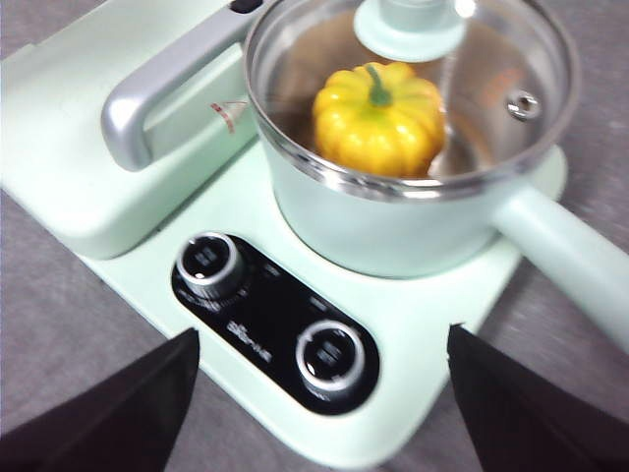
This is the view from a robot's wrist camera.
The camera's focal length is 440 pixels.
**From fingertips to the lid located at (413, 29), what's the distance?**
about 143 millimeters

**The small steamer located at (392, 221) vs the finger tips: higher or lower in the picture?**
higher

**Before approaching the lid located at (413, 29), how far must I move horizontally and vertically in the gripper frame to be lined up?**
right 39 millimeters and up 85 millimeters

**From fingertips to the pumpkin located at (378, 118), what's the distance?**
about 162 millimeters

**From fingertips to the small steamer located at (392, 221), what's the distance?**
about 91 millimeters

